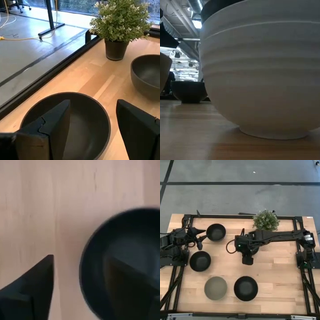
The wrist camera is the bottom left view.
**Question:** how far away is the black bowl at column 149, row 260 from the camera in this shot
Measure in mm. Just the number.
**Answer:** 261

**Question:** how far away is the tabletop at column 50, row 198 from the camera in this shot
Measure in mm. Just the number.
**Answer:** 244

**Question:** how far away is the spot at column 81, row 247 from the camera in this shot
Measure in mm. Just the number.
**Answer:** 260

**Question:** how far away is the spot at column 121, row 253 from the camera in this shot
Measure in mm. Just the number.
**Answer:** 256

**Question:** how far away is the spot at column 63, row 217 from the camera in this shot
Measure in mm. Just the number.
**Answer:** 250

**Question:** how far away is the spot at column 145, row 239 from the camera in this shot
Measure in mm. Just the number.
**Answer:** 252

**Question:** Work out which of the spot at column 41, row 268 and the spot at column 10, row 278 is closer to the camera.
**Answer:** spot at column 41, row 268

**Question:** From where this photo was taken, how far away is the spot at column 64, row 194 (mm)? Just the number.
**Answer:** 247

